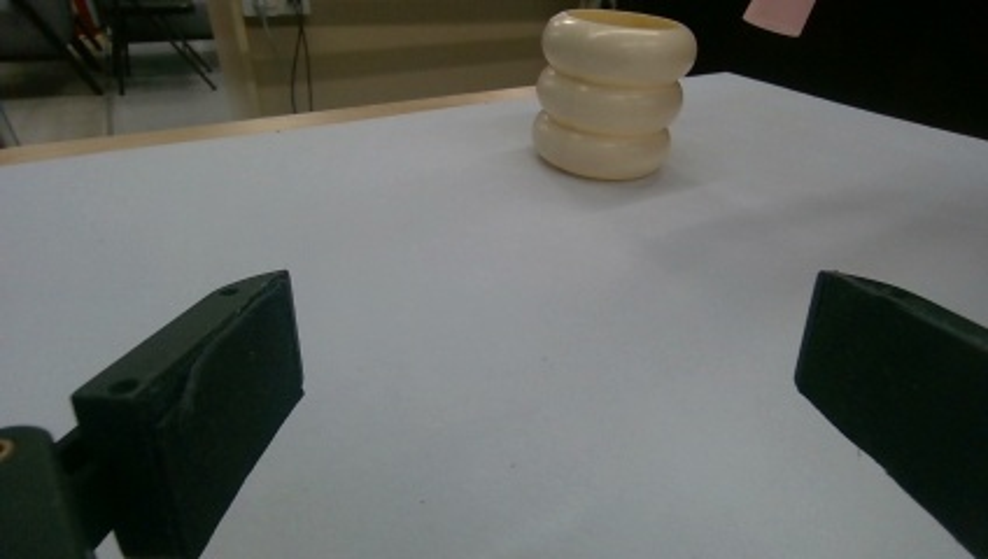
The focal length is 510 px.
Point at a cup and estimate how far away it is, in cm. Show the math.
Position in the image: (611, 96)
Endpoints: (536, 86), (682, 103)
Apparent size = √((682 - 536)² + (103 - 86)²) = 147 px
True size ≈ 10.0 cm
Distance = focal length · true size / apparent size = 510 · 10.0 / 147 = 34.7 cm
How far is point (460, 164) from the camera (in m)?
0.369
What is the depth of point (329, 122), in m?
0.491
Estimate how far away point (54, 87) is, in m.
2.634
